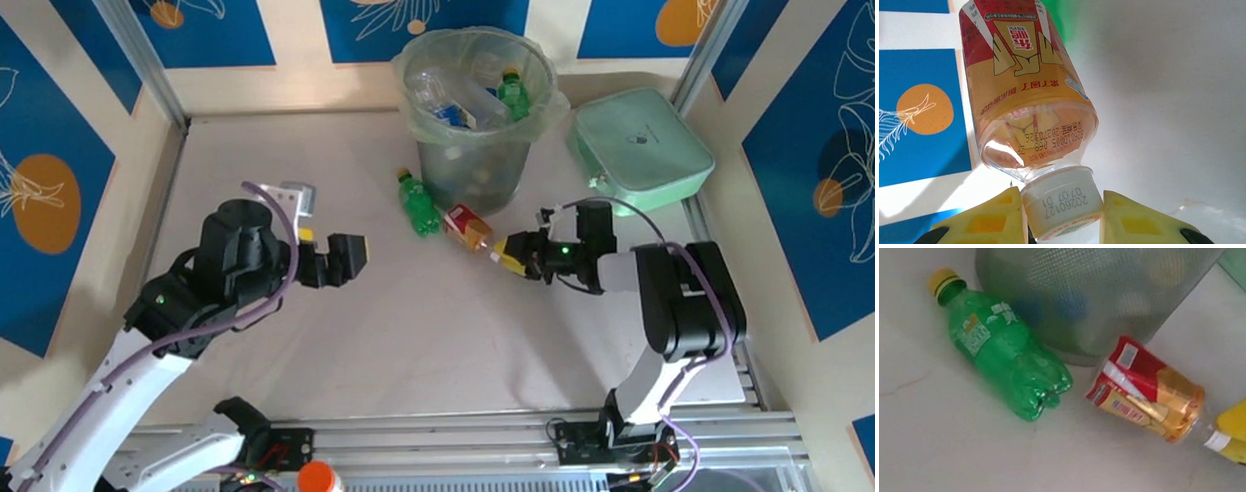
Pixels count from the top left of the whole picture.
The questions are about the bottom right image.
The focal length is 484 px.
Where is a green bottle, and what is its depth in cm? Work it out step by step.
Location: (996, 348)
Edges: (932, 276), (1055, 405)
Size in the image = sqrt((1055 - 932)^2 + (405 - 276)^2) = 178 px
Actual size: about 16.4 cm
Distance from the camera = focal length * actual size / size in the image = 484 * 16.4 / 178 = 44.6 cm
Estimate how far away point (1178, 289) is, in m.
0.43
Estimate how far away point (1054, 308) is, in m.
0.43
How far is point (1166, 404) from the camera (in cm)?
40.6
